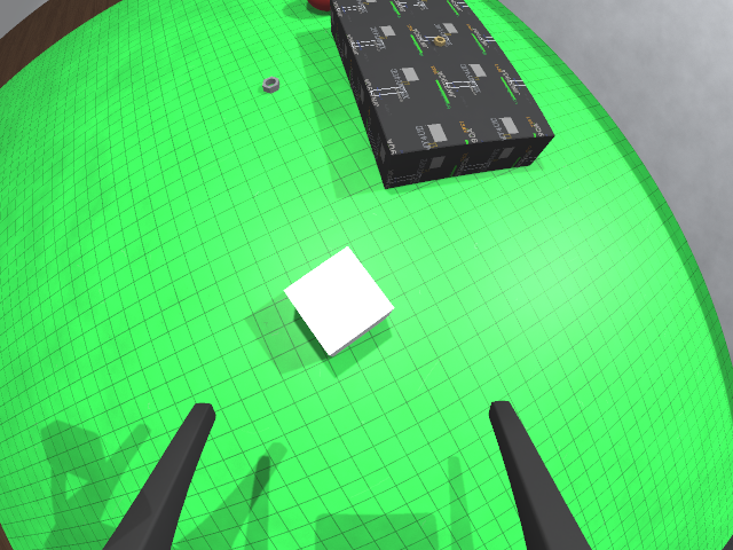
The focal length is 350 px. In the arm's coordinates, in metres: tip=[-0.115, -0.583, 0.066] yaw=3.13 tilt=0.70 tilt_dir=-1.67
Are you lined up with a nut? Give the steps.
Nut: at (272, 87)
Spot straight below the gripper: (349, 388)
Gap right in the picture ~ -0.076 m
Gap up in the picture ~ 0.279 m
Picture right, in the arm's axes = (cos(yaw), sin(yaw)) = (cos(3.13), sin(3.13)) = (-1.000, 0.012)
Picture up, in the arm's axes = (-sin(yaw), cos(yaw)) = (-0.012, -1.000)
Move = gap right * picture right + gap up * picture up = -0.076 * (-1.000, 0.012) + 0.279 * (-0.012, -1.000) = (0.073, -0.280) m
Target = tip + move = (-0.115, -0.583) + (0.073, -0.280) = (-0.042, -0.863) m
Distance to move = sqrt(0.073**2 + (-0.280)**2) = 0.289 m
Lined up (within 0.02 m)? 0.289 >= 0.02, so no
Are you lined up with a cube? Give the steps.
Cube: at (339, 301)
Spot straight below the gripper: (349, 388)
Gap right in the picture ~ -0.005 m
Gap up in the picture ~ 0.057 m
Picture right, in the arm's axes = (cos(yaw), sin(yaw)) = (cos(3.13), sin(3.13)) = (-1.000, 0.012)
Picture up, in the arm's axes = (-sin(yaw), cos(yaw)) = (-0.012, -1.000)
Move = gap right * picture right + gap up * picture up = -0.005 * (-1.000, 0.012) + 0.057 * (-0.012, -1.000) = (0.004, -0.057) m
Target = tip + move = (-0.115, -0.583) + (0.004, -0.057) = (-0.111, -0.640) m
Distance to move = sqrt(0.004**2 + (-0.057)**2) = 0.057 m
Lined up (within 0.02 m)? 0.057 >= 0.02, so no
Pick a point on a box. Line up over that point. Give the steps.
Box: at (434, 91)
Spot straight below the gripper: (349, 388)
Gap right in the picture ~ 0.071 m
Gap up in the picture ~ 0.228 m
Picture right, in the arm's axes = (cos(yaw), sin(yaw)) = (cos(3.13), sin(3.13)) = (-1.000, 0.012)
Picture up, in the arm's axes = (-sin(yaw), cos(yaw)) = (-0.012, -1.000)
Move = gap right * picture right + gap up * picture up = 0.071 * (-1.000, 0.012) + 0.228 * (-0.012, -1.000) = (-0.074, -0.227) m
Target = tip + move = (-0.115, -0.583) + (-0.074, -0.227) = (-0.189, -0.810) m
Distance to move = sqrt((-0.074)**2 + (-0.227)**2) = 0.239 m
Lined up before the move (within 0.02 m)? 0.239 >= 0.02, so no
